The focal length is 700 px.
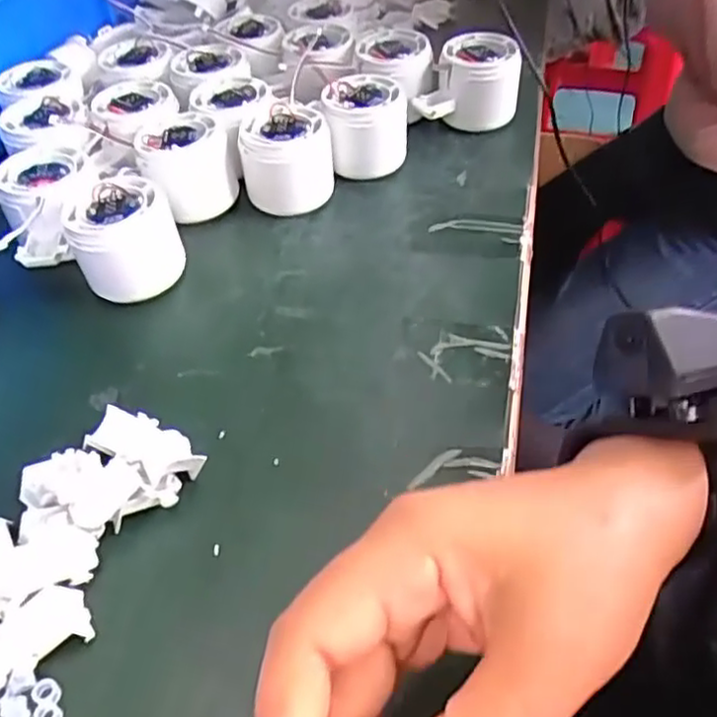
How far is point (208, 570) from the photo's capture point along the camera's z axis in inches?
11.58

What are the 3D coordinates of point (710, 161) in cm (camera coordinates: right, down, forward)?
(36.4, -20.4, 72.5)

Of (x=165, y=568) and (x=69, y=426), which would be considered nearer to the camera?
(x=165, y=568)

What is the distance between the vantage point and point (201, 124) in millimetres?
443

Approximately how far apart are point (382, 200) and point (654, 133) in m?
0.531

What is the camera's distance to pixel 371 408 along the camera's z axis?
0.349 meters

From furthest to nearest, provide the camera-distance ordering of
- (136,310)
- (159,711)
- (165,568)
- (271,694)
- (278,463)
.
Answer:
(136,310)
(278,463)
(165,568)
(159,711)
(271,694)

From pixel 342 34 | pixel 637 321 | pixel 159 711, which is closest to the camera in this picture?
pixel 637 321

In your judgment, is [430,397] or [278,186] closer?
[430,397]

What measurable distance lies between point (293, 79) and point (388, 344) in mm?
230

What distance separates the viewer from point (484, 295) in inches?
15.68

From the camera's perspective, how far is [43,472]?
0.313 m

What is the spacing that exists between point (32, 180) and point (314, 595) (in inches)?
13.23

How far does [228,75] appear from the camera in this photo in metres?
0.492

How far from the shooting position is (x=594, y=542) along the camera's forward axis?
0.189 m

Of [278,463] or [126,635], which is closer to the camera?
[126,635]

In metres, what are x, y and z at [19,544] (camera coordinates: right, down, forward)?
(-0.142, 0.078, 0.294)

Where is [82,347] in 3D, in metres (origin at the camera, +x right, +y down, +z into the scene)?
(-0.154, -0.006, 0.393)

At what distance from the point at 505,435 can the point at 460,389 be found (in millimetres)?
35

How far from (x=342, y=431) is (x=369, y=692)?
6.39 inches

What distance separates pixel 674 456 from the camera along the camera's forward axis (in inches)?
9.20

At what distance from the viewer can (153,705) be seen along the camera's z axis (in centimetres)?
25.8

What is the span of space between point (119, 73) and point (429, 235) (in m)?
0.262
